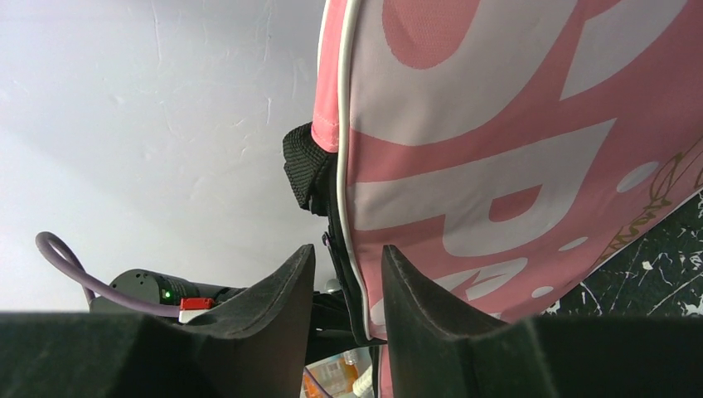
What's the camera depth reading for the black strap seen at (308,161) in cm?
12.3
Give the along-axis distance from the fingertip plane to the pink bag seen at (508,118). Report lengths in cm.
1.9
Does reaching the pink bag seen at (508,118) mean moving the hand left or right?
right
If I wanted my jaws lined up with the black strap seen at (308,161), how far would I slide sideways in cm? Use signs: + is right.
-1.3
